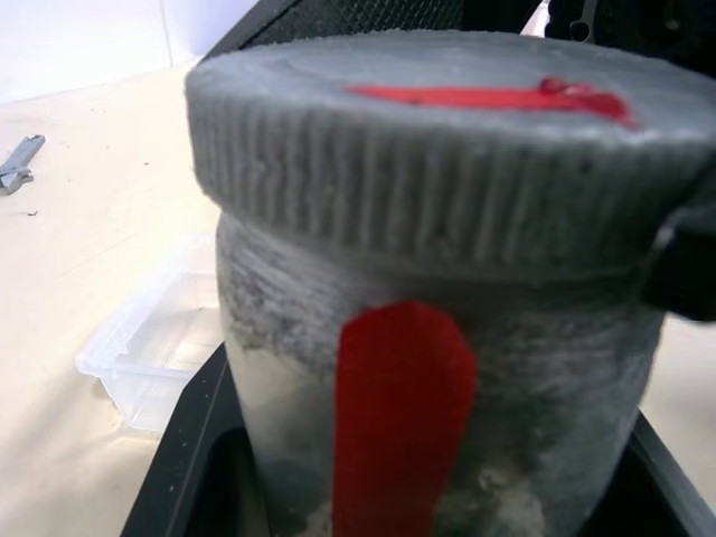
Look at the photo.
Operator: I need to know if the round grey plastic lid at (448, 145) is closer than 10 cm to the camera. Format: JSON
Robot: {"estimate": true}
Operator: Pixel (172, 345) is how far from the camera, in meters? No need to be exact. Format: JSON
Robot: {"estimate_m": 0.22}
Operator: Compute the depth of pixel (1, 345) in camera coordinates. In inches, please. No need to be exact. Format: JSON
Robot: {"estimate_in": 9}
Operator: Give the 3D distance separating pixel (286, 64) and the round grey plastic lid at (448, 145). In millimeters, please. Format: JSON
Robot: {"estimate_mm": 29}
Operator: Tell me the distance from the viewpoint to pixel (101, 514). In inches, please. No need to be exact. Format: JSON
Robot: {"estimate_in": 6}
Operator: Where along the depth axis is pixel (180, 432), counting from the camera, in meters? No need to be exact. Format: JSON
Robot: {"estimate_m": 0.06}
